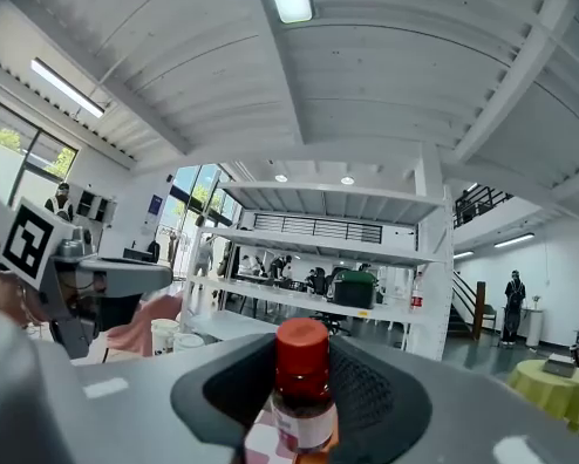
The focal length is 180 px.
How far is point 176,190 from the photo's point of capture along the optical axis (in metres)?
4.786

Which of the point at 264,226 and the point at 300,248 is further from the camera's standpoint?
the point at 264,226

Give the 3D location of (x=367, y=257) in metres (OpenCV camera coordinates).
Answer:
(0.670, 0.211, 1.423)

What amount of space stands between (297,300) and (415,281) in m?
0.972

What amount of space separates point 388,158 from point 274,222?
21.830ft

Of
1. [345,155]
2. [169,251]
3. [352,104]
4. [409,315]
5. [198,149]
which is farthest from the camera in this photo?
[169,251]

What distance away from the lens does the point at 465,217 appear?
3598 millimetres

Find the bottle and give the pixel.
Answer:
(304, 414)

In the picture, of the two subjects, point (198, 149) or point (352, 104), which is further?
point (198, 149)

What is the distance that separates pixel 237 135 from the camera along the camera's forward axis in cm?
234.2

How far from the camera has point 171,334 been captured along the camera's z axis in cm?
41.9

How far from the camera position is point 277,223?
8136 millimetres

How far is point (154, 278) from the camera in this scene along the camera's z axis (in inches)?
6.28

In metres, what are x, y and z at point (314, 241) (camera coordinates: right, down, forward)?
(0.170, 0.067, 1.188)

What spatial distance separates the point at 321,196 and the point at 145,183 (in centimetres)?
443.5

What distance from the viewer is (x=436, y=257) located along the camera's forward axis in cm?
94.0

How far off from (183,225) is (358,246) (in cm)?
553.2

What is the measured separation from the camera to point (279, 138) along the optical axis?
2.196 meters
